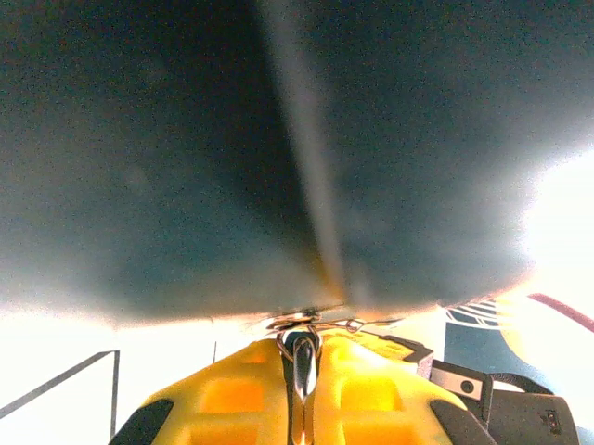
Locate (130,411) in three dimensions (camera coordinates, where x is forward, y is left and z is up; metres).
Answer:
(0.175, 0.079, -0.090)

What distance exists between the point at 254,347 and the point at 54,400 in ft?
0.31

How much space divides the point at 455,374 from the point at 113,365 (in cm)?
16.4

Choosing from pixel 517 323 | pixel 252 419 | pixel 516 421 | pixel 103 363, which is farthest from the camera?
pixel 517 323

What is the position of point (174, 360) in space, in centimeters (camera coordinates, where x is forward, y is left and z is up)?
(20.7, 6.9, -7.7)

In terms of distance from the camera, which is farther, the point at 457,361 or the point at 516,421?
the point at 457,361

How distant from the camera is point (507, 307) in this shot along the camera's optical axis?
2.055ft

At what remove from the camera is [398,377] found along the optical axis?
70 millimetres

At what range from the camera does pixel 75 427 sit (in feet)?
0.46

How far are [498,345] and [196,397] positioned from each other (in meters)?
0.70

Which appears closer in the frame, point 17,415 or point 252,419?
point 252,419

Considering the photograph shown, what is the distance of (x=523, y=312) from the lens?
62.0cm

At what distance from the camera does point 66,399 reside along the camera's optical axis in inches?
5.31

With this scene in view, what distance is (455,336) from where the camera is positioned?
650 mm

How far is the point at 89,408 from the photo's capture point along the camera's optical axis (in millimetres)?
147

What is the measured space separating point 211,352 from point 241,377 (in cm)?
20.0

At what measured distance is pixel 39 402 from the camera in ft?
0.41

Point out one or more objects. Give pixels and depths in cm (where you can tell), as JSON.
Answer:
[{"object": "dark box underside", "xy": [187, 167]}, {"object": "wire ring", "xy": [311, 323]}, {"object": "thin silvery key", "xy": [305, 366], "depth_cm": 7.7}]
